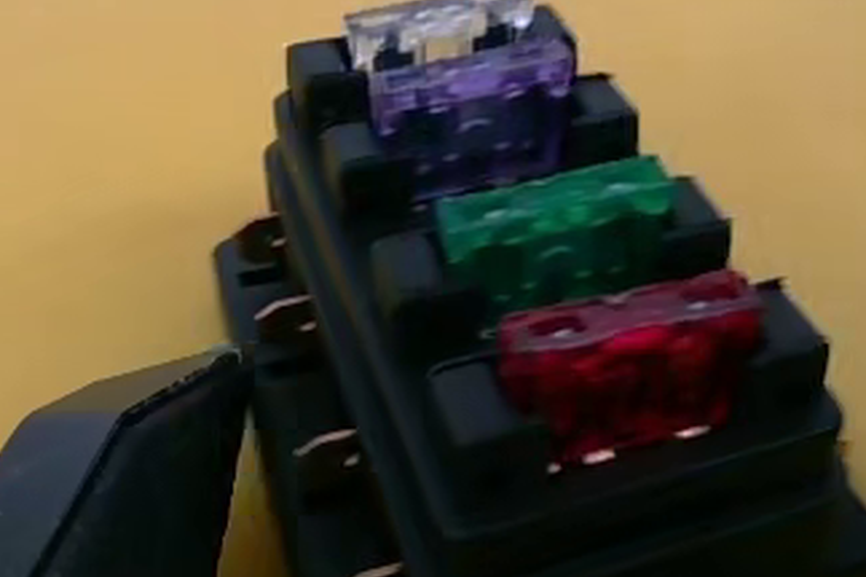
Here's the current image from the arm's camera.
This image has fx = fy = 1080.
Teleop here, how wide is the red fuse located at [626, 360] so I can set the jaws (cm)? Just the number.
1.3
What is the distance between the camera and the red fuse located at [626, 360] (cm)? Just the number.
8.4
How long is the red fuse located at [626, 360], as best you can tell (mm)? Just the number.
21
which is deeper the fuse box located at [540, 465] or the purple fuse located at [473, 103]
purple fuse
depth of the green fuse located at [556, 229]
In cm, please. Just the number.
9.1
